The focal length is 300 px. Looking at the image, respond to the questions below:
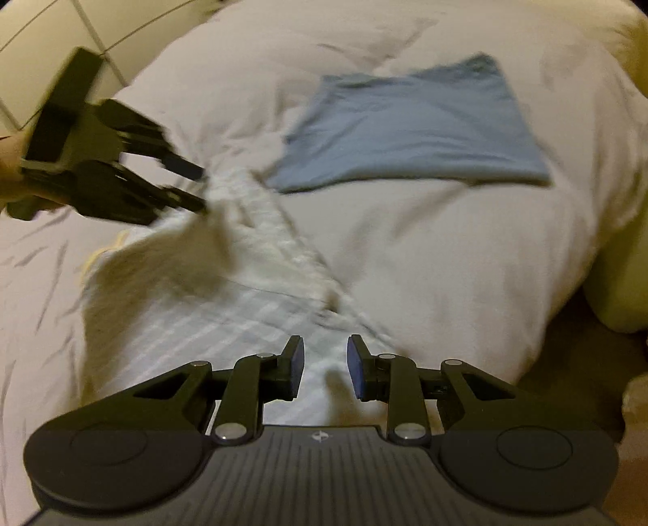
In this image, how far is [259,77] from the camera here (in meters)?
0.448

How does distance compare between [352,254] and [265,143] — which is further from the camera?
[265,143]

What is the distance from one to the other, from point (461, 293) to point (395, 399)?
16.6 centimetres

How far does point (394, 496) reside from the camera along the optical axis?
0.126 feet

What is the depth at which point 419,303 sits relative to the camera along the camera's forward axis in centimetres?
21.5

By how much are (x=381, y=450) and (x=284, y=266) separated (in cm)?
18.5

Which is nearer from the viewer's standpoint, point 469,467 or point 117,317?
point 469,467

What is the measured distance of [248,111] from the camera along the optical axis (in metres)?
0.431

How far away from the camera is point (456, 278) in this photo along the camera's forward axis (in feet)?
0.712

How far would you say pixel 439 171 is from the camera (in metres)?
0.271

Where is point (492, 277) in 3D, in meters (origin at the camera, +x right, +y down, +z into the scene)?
(0.135, 0.004, 0.209)

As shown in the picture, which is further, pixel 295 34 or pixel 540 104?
pixel 295 34

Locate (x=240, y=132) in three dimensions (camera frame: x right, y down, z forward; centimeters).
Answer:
(-12.7, -22.3, 42.8)

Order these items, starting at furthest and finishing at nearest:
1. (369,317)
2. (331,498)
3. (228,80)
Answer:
1. (228,80)
2. (369,317)
3. (331,498)

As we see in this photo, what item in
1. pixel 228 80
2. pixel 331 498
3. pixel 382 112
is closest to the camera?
pixel 331 498

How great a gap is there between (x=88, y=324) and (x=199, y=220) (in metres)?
0.173

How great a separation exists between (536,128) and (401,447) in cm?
38.7

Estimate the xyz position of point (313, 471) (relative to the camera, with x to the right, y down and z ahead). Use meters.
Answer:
(-0.001, 0.036, 0.045)

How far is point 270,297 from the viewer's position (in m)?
0.219

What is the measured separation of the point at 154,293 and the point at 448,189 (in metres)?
0.297

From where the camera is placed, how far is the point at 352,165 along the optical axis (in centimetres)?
30.2

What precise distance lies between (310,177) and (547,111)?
0.330 m

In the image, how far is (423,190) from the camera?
26.9cm
